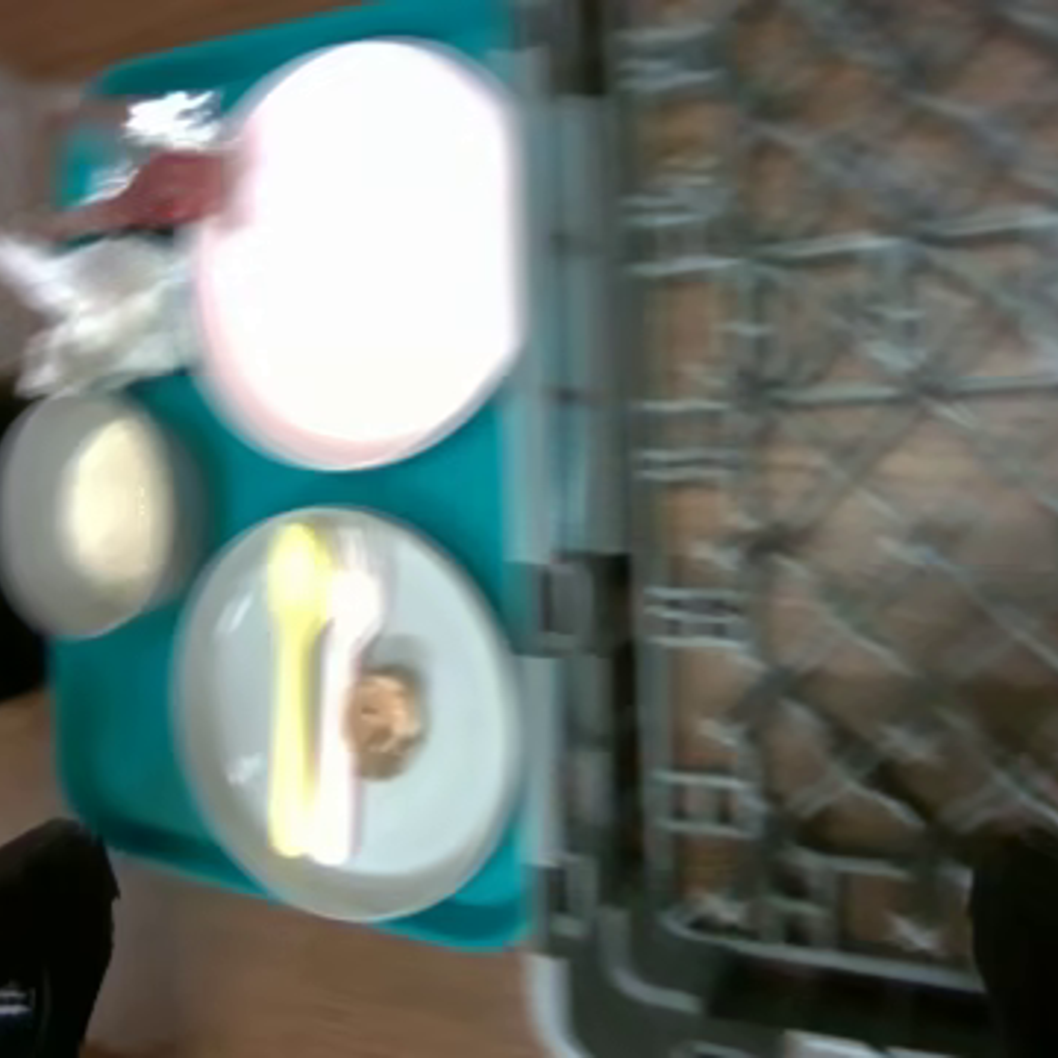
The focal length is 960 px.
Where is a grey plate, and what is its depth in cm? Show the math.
Location: (436, 812)
Edges: (346, 509), (346, 918)
Apparent span = 918 − 509 = 409 px
True span ≈ 18.6 cm
Distance = focal length × true span ÷ apparent span = 960 × 18.6 ÷ 409 = 43.7 cm
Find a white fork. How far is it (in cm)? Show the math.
Location: (357, 589)
Edges: (333, 865), (364, 529)
Apparent span = √((364 − 333)² + (865 − 529)²) = 337 px
True span ≈ 16.1 cm
Distance = focal length × true span ÷ apparent span = 960 × 16.1 ÷ 337 = 45.9 cm
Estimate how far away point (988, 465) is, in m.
0.325
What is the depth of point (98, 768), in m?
0.525
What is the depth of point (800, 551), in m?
0.351
